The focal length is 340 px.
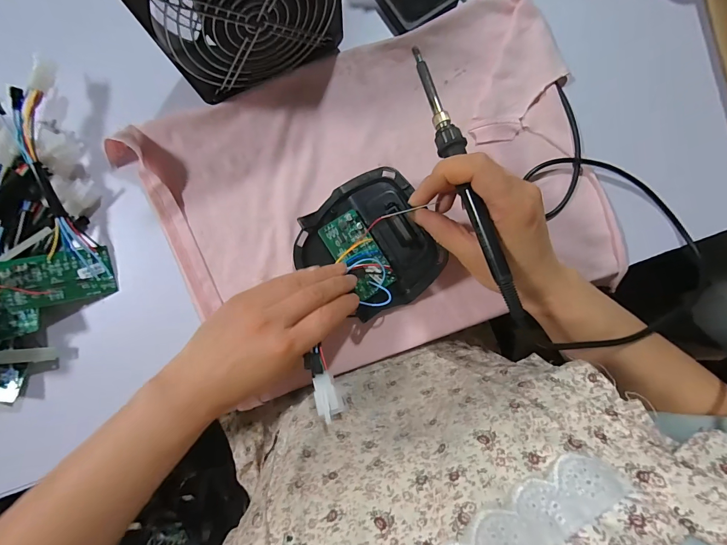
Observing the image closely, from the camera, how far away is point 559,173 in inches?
13.52

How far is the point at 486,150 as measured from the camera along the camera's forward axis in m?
0.341

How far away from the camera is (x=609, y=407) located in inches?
7.99

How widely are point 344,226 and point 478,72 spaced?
21.0 centimetres

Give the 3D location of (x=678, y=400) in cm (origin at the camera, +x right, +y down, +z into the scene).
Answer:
(25.4, 10.4, 27.4)

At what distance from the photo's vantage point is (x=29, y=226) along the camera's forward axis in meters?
0.317

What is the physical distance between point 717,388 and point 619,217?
166 mm

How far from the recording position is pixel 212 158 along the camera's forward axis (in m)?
0.334

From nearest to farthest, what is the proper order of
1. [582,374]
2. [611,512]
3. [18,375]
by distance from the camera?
1. [611,512]
2. [582,374]
3. [18,375]

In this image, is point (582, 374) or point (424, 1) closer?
point (582, 374)

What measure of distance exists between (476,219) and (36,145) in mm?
384

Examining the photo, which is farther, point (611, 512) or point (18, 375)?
point (18, 375)

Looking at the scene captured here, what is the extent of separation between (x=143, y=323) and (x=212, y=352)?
0.499 feet

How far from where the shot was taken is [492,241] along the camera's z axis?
0.236 meters

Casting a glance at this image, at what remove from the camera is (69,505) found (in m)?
0.223

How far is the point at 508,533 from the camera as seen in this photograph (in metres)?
0.155

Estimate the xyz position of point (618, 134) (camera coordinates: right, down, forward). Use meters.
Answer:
(0.353, -0.190, 0.468)

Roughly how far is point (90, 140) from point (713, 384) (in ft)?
1.954

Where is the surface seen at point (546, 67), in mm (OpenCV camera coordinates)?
(182, -205, 339)

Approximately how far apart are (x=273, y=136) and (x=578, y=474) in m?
0.351

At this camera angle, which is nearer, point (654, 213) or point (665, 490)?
point (665, 490)

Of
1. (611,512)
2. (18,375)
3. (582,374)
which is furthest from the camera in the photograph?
(18,375)

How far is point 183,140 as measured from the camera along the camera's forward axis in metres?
0.332
